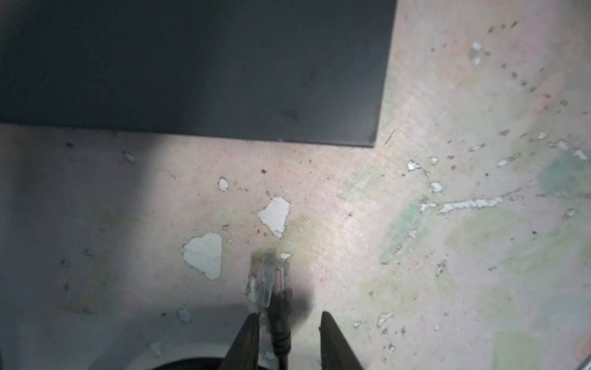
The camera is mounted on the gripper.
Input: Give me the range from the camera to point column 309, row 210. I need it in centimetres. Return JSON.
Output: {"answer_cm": 9.2}
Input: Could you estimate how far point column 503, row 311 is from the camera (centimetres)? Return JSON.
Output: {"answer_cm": 12.0}
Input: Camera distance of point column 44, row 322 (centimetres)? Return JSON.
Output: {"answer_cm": 9.3}
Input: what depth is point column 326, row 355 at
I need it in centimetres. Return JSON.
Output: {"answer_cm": 7.7}
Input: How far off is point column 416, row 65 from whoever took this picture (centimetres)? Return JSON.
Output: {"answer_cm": 8.1}
